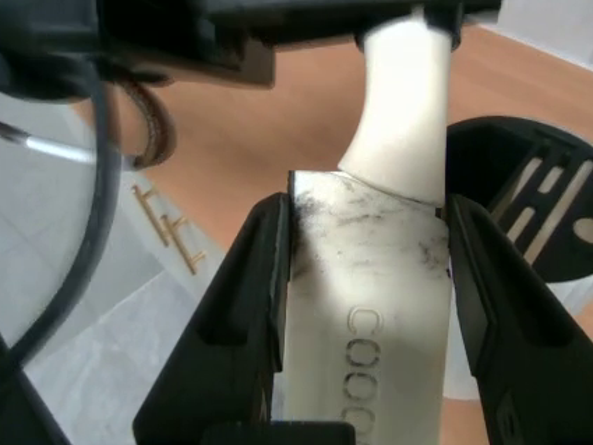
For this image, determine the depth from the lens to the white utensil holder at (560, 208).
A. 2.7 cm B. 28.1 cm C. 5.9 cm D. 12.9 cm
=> B
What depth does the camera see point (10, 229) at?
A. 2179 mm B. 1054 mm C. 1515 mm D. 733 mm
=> B
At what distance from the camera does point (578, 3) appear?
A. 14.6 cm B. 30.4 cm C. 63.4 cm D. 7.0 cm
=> C
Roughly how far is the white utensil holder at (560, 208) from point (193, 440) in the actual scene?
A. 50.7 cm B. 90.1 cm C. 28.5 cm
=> C
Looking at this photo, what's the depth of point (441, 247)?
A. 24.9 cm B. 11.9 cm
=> B
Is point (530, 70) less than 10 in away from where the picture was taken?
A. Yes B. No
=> B
